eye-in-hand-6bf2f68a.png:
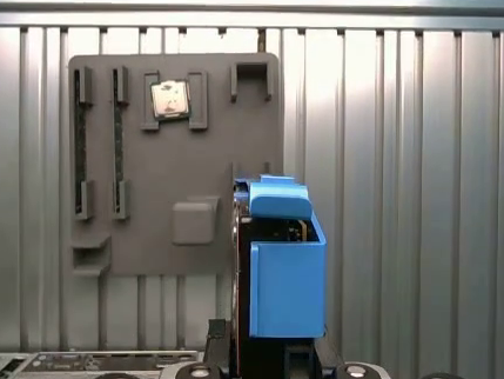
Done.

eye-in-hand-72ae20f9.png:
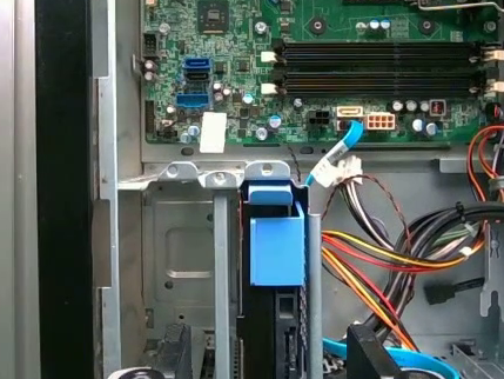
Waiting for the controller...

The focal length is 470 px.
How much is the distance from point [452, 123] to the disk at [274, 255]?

approximately 201 millimeters

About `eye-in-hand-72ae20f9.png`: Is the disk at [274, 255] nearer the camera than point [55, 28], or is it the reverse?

point [55, 28]

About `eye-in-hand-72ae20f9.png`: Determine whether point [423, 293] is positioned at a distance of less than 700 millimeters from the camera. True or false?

true

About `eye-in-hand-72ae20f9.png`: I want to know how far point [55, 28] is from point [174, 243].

approximately 202 millimeters

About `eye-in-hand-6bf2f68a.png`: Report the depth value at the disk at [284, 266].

approximately 121 millimeters

